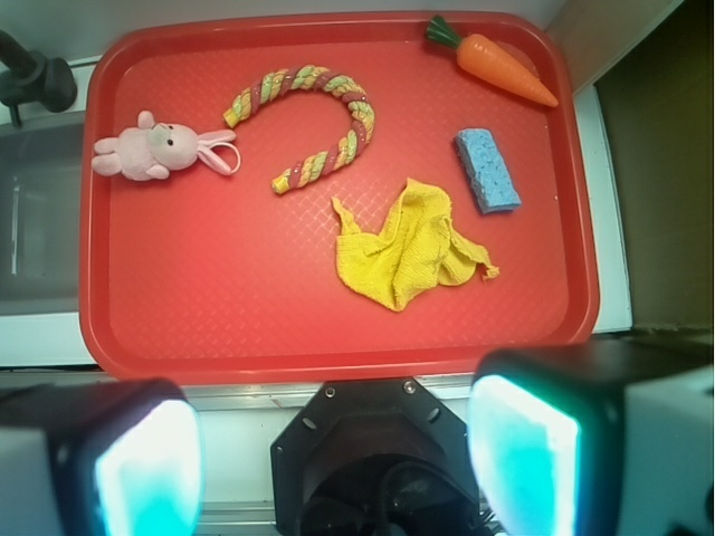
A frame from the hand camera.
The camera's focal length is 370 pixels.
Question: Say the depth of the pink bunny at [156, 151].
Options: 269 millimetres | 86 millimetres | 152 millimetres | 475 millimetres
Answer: 269 millimetres

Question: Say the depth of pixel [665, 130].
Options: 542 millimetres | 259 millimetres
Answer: 259 millimetres

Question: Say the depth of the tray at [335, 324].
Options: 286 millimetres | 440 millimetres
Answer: 286 millimetres

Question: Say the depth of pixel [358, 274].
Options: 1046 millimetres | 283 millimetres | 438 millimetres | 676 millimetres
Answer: 283 millimetres

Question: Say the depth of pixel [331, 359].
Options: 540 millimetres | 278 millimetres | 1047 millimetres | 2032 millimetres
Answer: 278 millimetres

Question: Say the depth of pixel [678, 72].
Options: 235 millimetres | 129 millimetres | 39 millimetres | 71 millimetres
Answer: 235 millimetres

